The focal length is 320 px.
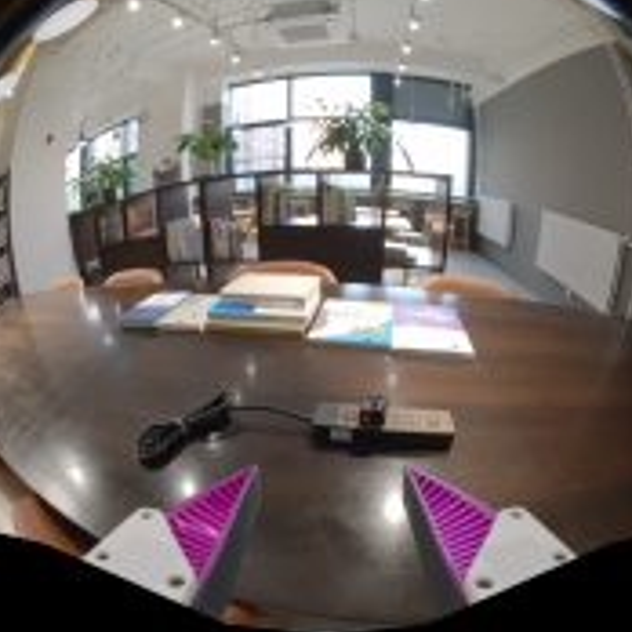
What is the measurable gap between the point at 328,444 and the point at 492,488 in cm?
25.4

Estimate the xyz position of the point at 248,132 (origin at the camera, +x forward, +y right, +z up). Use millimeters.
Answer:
(5884, -1453, 3968)

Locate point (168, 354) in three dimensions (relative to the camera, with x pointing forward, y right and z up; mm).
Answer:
(701, -353, -84)

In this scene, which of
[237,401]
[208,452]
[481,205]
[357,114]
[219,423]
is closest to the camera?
[208,452]

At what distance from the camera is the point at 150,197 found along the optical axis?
6.982 ft

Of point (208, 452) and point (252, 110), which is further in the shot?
point (252, 110)

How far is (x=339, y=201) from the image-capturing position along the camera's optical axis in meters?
1.833

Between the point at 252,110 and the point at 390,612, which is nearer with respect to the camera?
the point at 390,612

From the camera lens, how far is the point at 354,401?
1.768 feet

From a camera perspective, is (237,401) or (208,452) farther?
(237,401)

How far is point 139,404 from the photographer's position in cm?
53.0

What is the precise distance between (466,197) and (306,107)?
12.167 ft

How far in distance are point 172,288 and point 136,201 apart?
1.463m

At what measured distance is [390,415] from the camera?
0.457 meters

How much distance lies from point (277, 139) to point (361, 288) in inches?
239.38

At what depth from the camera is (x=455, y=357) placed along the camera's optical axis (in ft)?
2.171

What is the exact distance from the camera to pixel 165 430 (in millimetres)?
438

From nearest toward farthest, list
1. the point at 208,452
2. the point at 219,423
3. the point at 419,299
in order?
the point at 208,452
the point at 219,423
the point at 419,299

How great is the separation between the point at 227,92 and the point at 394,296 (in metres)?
6.918

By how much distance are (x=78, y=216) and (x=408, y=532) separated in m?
3.443

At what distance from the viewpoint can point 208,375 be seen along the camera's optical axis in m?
0.621

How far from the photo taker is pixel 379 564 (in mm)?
266

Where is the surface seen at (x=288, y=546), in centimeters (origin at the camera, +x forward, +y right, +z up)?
(29.4, -3.4, -26.2)
